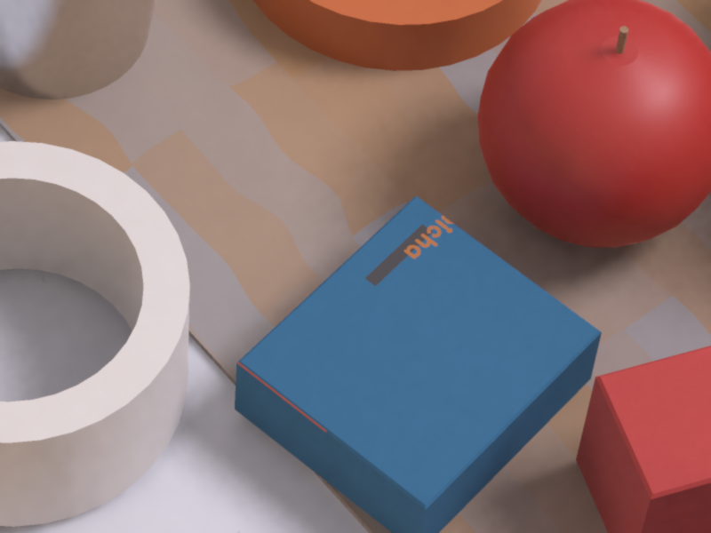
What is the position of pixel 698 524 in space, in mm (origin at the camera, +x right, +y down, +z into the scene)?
(97, 73, 871)

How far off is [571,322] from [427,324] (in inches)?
1.68

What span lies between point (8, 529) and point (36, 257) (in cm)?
8.9

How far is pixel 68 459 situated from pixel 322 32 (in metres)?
0.187

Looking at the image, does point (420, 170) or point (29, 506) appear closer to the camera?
point (29, 506)

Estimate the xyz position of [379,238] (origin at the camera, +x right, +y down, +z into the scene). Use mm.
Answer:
(7, -8, 914)

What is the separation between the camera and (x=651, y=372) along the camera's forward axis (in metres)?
0.869

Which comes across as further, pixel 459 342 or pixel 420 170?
pixel 420 170

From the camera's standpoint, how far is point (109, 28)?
942 millimetres

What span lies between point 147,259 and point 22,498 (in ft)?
0.252

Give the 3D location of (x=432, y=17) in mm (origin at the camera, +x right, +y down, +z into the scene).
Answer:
(24, -78, 966)

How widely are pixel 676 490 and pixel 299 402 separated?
0.368 feet

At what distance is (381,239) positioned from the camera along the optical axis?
0.914m

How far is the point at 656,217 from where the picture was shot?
35.95 inches

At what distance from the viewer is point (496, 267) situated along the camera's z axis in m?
0.911

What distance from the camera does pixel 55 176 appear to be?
895mm

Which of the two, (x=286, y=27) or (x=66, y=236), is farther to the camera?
(x=286, y=27)

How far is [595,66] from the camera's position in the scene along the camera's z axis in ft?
2.957

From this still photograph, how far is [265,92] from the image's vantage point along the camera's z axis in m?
0.976

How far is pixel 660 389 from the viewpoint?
86.6 cm
